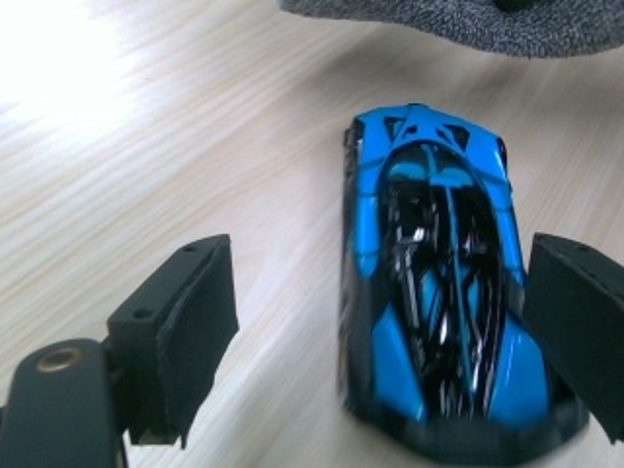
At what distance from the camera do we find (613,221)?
0.191m

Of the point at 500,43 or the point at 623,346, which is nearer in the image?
the point at 623,346

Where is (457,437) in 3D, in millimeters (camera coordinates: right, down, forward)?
(38, 54, 109)

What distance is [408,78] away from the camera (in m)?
0.232

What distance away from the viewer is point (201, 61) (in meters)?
0.224

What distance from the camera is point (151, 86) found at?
211 millimetres

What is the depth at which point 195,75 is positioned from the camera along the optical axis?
0.218 m

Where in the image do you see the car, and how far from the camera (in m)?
[431, 293], 0.130 m

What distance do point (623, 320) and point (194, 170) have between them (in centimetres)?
16.5

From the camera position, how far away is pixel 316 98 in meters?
0.217

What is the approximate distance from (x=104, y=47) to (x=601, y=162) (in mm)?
265

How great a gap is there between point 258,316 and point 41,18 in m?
0.204

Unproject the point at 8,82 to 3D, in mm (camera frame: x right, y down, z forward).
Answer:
(-141, -70, 205)

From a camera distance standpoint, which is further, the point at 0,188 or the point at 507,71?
the point at 507,71

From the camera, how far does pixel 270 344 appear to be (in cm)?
15.0

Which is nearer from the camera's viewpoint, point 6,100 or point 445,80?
point 6,100

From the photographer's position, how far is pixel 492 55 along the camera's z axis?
0.824ft

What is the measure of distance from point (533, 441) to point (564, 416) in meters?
0.013
